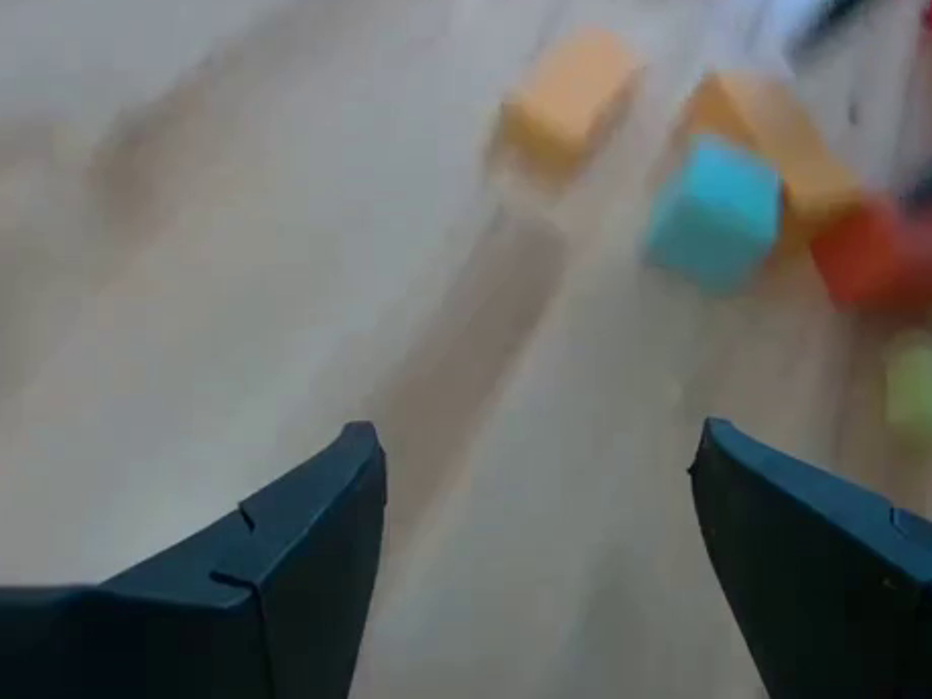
After rotating the image 360 degrees, does the red block near <898, 265> appear to the left of the blue block near <717, 212>?
Answer:
no
If the orange block near <563, 110> were shoved straight toward the red block near <898, 265>, which way would it slide in the camera's view, left or right?
Answer:
right
If the blue block near <717, 212> were pushed directly away from the orange block near <563, 110>, would it move to the left or right in the image?
Answer:
right
